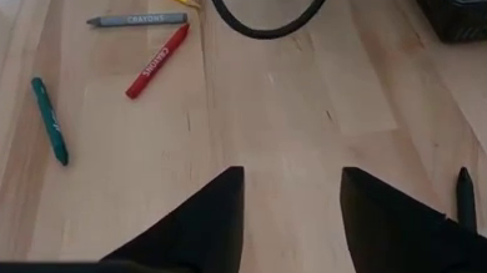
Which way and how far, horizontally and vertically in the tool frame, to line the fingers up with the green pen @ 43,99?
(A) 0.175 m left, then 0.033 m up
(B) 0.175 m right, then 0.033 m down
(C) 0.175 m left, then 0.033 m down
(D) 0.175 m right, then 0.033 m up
C
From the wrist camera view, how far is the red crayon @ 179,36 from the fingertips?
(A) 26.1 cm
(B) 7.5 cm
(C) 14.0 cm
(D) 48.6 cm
A
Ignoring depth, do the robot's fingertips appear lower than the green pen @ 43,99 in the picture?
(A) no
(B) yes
B
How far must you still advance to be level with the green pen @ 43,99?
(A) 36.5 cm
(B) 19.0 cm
B
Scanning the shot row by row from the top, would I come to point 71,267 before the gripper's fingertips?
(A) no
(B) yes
A
